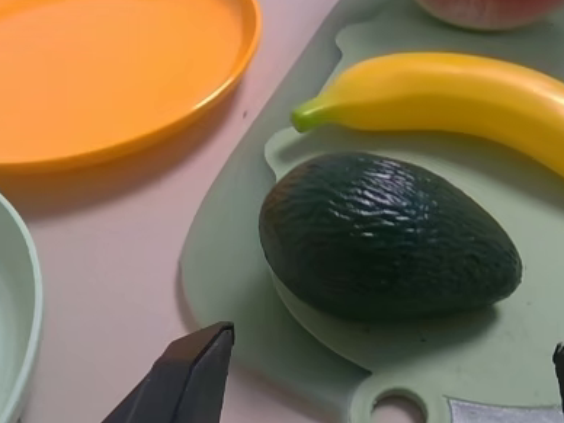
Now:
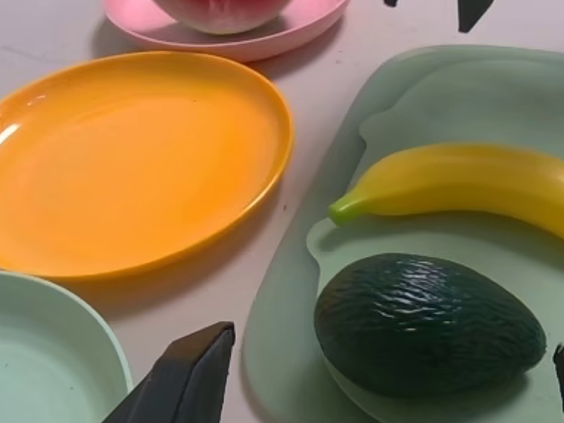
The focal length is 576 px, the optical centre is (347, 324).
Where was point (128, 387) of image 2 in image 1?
[37, 286]
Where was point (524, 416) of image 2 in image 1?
[490, 352]
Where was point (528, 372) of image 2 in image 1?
[499, 304]
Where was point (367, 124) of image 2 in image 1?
[344, 33]
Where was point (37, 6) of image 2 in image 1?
out of view
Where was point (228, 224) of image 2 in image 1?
[176, 121]
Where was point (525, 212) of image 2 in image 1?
[510, 135]
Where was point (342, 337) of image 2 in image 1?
[288, 241]
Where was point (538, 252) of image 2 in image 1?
[521, 180]
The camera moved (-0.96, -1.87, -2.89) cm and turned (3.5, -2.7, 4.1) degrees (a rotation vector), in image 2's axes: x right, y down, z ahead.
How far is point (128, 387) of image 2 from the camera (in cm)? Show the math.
Same point in image 1: (37, 286)
Lens distortion: small
Corrected for the turn = (37, 286) rotated by (-3.5, 2.7, -4.1) degrees = (71, 342)
Parallax in x = 71 - 128 = -57 px
Pixels from centre = 71 - 347 = -276 px
Depth = (focal length × move right - pixels from centre × move ahead) / parallax = (576 × (-0.96) - (-276) × (-2.89)) / (-57) = (-552.96 - 797.64) / (-57) = -1350.6 / (-57) = 23.7 cm
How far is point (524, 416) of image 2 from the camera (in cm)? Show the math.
Same point in image 1: (490, 352)
Lens distortion: small
Corrected for the turn = (490, 352) rotated by (-3.5, 2.7, -4.1) degrees = (523, 377)
Parallax in y = 377 - 416 = -39 px
Pixels from centre = 377 - 324 = 53 px
Depth = (focal length × move down - pixels from centre × move ahead) / parallax = (576 × (-1.87) - 53 × (-2.89)) / (-39) = (-1077.12 - (-153.17)) / (-39) = -923.95 / (-39) = 23.7 cm
